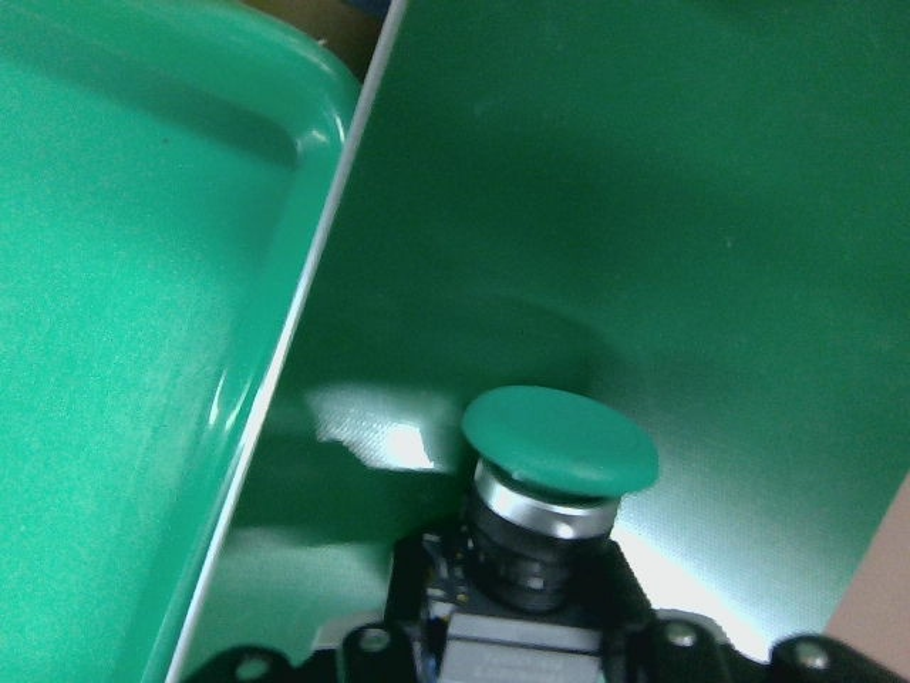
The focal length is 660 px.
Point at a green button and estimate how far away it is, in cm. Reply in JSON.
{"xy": [560, 441], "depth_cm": 13.2}
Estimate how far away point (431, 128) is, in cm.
12.5
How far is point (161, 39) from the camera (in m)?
0.163
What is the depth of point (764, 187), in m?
0.137
